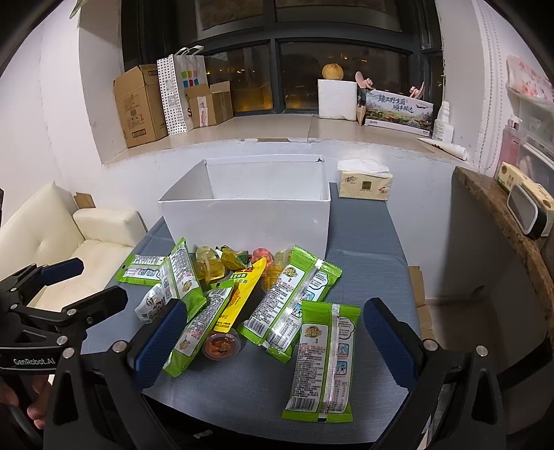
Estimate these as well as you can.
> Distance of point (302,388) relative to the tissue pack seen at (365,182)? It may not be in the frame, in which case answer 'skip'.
45.5 cm
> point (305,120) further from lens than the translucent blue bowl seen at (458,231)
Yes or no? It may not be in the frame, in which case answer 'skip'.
skip
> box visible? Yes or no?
Yes
